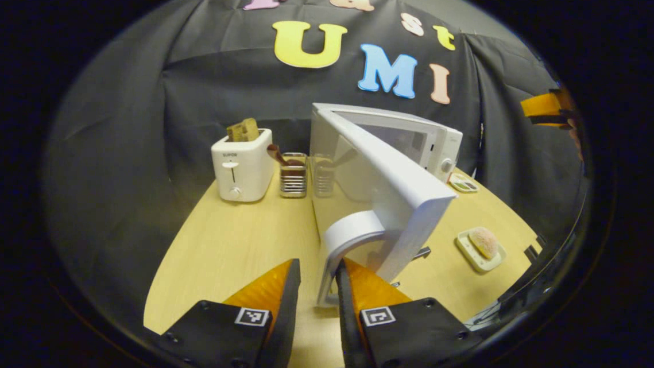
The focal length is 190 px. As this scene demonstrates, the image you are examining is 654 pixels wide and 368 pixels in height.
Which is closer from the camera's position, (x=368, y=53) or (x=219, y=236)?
(x=219, y=236)

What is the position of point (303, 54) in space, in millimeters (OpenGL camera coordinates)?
(-95, 663, -627)

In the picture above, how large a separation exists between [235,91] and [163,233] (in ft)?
2.570

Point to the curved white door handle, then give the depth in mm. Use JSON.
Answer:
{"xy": [351, 235], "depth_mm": 117}

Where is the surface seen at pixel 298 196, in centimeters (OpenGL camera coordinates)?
(-8.3, -4.0, -52.7)

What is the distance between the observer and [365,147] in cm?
15.3

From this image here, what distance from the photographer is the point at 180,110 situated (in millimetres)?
551

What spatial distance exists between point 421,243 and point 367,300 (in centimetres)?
6.0

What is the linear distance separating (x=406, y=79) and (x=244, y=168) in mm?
1000

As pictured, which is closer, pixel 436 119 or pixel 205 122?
pixel 205 122

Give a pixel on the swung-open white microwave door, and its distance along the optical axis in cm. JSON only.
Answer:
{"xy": [390, 180], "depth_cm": 11.2}

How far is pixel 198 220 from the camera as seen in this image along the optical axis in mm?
374

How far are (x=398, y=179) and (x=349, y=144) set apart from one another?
0.088 meters

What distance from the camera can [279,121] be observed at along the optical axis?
771 mm

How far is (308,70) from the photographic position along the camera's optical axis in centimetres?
68.4

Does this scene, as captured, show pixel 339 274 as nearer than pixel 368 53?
Yes

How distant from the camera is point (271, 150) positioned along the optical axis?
0.379 metres

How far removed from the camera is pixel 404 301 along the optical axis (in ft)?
0.248

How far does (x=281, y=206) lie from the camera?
47.9cm
